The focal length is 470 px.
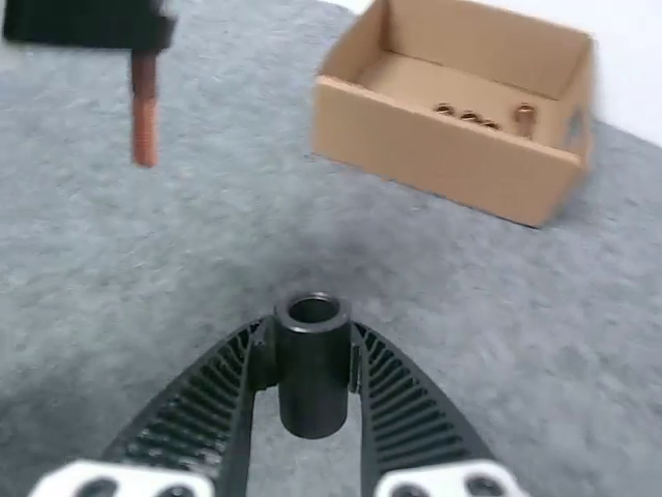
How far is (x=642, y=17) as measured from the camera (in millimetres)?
380

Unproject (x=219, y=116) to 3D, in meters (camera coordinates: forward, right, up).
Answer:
(0.391, -0.101, 0.111)

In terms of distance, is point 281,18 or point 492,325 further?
point 281,18

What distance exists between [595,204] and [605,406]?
170mm

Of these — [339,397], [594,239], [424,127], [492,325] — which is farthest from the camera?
[594,239]

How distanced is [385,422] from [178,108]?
365 millimetres

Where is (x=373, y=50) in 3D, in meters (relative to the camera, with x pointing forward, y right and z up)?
(0.450, 0.032, 0.191)

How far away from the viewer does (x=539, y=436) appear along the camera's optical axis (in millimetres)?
256

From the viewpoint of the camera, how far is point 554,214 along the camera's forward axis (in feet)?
1.18

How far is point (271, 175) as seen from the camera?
0.36 metres

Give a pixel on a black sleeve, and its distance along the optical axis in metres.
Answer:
[310, 364], 0.118 metres

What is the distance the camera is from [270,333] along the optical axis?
123mm

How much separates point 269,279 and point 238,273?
0.02m

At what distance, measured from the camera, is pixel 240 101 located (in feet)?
1.33

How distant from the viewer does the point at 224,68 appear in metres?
0.43

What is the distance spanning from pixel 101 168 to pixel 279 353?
286mm

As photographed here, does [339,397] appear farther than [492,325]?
No

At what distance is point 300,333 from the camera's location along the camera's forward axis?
4.43 inches
